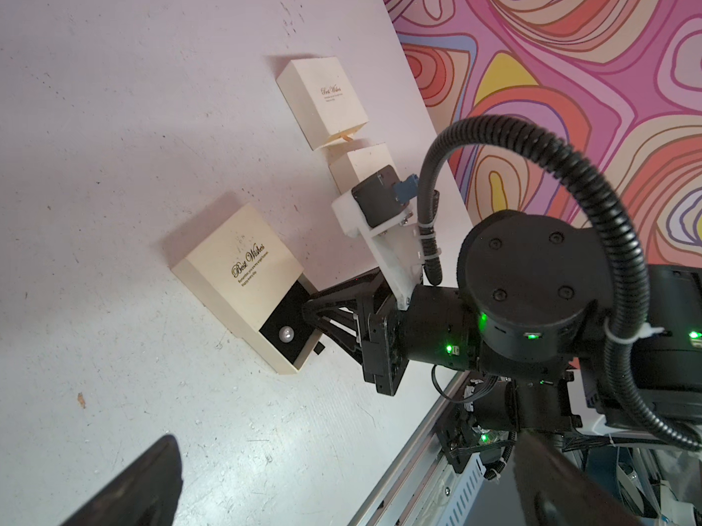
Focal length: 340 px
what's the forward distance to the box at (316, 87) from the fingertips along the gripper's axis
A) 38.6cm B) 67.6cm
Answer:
A
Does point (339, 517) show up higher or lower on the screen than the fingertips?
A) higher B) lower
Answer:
B
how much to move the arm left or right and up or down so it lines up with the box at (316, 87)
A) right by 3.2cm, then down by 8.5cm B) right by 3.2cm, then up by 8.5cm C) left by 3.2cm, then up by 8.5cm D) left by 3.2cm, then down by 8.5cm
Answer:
C
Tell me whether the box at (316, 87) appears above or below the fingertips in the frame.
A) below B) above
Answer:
B
